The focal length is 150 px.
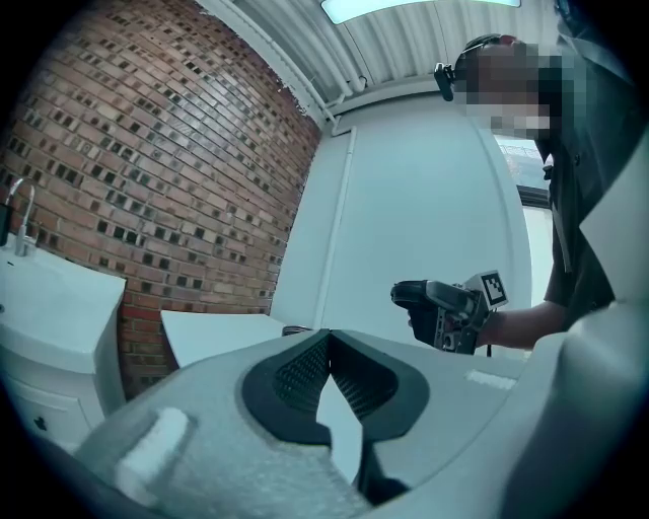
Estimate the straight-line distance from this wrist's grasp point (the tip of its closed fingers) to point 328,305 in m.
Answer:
0.721

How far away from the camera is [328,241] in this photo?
36.03 inches

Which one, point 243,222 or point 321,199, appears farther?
point 321,199

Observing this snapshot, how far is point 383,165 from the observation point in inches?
34.13

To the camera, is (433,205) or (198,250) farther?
(433,205)

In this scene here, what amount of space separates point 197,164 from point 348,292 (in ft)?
3.212

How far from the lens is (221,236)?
2.267 feet

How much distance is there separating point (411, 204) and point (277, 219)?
0.823 metres

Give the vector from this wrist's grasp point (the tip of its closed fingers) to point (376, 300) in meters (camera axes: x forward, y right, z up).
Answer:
(0.574, 0.224, -0.160)

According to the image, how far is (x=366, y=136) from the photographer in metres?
1.017

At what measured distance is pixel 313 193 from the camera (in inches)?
43.47

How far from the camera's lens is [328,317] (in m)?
0.776

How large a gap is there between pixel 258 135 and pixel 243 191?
0.392 meters

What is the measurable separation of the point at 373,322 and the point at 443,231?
537 mm

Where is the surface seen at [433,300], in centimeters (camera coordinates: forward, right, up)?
(18.3, 14.7, -6.3)

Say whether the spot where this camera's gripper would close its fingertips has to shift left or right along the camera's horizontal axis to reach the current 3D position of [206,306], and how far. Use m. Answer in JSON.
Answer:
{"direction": "left", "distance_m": 0.621}

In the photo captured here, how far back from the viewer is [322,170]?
1132mm

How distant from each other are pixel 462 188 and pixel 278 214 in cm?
110.4

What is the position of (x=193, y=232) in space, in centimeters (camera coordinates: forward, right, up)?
(56.9, -61.8, 10.5)

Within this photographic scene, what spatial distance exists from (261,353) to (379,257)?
0.729 m

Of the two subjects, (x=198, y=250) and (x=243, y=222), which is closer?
(x=198, y=250)

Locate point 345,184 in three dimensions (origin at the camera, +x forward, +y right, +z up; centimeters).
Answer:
(95.7, 11.8, 46.7)

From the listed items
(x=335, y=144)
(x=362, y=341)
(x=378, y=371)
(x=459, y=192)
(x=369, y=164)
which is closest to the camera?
(x=378, y=371)

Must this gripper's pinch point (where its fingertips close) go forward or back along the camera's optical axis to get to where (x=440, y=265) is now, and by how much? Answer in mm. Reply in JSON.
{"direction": "forward", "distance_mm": 472}

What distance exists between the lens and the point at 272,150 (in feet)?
2.871

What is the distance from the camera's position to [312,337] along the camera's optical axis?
9.5 centimetres

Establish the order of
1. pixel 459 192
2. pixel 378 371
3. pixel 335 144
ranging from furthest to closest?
1. pixel 335 144
2. pixel 459 192
3. pixel 378 371
